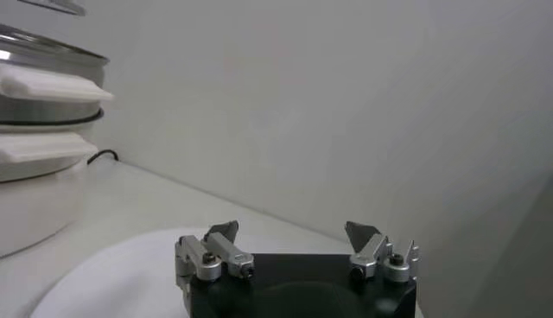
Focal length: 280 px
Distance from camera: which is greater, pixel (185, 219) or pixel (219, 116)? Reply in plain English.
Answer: Comparing how far pixel (185, 219) and pixel (219, 116) are from the camera, the farther is pixel (219, 116).
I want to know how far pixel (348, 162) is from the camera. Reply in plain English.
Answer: From the lens, pixel (348, 162) is about 54.7 centimeters away.
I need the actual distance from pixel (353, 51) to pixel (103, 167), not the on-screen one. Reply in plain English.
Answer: Taking depth into account, pixel (353, 51) and pixel (103, 167) are 54.9 centimeters apart.
